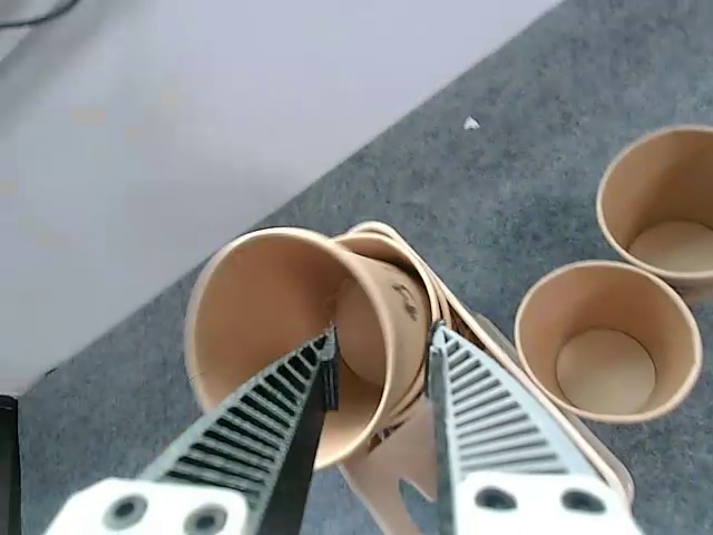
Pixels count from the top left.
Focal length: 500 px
(1) Is it the case that the spot at (154, 504) is closer to the camera than the spot at (608, 363)?
Solution: Yes
(2) Please estimate how far the spot at (667, 329) lies from the spot at (250, 425). Give it in mm.
Solution: 226 mm
(3) How much more distant than the spot at (250, 425) is the spot at (57, 304)? Give it in mm.
Solution: 392 mm
(4) Please tell me the depth of the spot at (667, 329) as seen from the camera. Give it in mm.
Solution: 245 mm
(5) Is the spot at (37, 266) nearer to the camera than the spot at (657, 366), or the other way round?
Solution: The spot at (657, 366)
(6) What's the as-the-crow-flies distance from the spot at (154, 504) to the spot at (57, 304)? Give it in mm.
Solution: 490 mm
